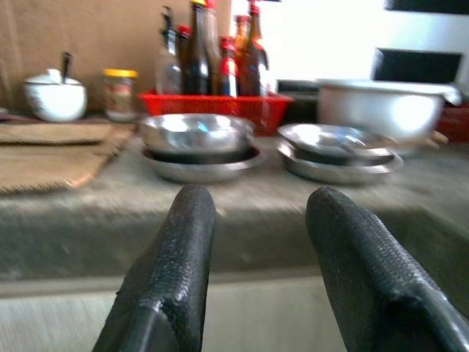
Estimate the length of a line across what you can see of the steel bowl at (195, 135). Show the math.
Physical size ≈ 14.2 cm
Opposite edges: (141, 135), (252, 135)
Apparent size = 252 − 141 = 111 px
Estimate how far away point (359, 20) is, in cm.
82.6
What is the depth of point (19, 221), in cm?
27.6
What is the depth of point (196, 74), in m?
0.63
